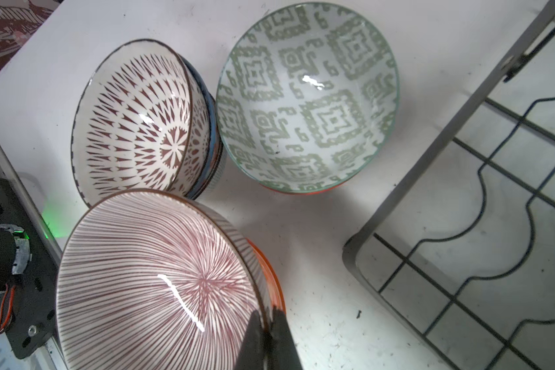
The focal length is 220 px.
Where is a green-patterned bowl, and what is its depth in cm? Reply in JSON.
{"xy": [307, 94], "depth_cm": 19.0}
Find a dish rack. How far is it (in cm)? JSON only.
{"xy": [465, 253], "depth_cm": 16.8}
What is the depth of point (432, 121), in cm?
19.3
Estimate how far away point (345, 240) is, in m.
0.190
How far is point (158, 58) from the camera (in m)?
0.157
